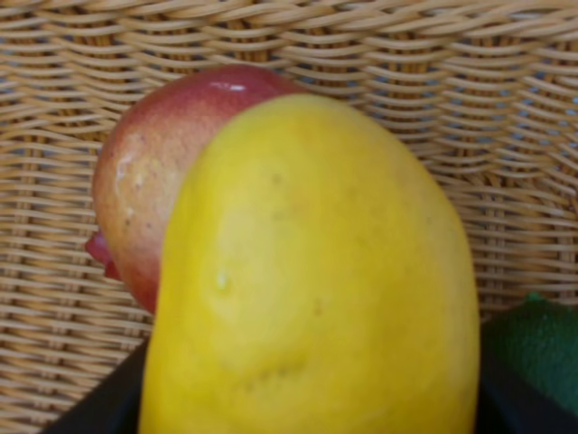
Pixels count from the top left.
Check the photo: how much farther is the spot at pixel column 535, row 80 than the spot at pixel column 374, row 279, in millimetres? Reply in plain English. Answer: Roughly 80 mm farther from the camera.
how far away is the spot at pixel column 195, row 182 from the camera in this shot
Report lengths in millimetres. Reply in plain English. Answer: About 86 mm from the camera.
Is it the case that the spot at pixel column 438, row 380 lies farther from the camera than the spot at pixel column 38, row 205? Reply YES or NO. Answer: NO
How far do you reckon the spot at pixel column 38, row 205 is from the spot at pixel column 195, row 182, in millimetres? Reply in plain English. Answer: 139 mm
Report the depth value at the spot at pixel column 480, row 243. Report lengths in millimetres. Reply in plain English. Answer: Approximately 187 mm.
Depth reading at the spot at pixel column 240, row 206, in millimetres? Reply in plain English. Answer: The camera is 79 mm from the spot at pixel column 240, row 206.
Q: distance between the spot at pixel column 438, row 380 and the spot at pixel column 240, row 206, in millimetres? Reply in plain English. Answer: It's about 38 mm.
